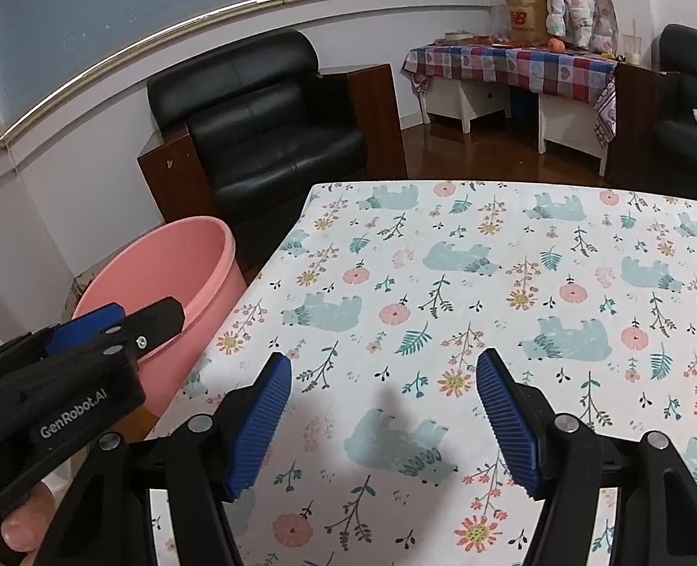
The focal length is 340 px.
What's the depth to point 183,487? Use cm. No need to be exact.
6 cm
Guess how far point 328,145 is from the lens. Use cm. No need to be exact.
109 cm
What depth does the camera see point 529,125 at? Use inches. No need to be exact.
68 in
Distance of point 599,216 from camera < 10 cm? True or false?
false
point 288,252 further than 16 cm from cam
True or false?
true
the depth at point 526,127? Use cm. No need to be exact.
171 cm
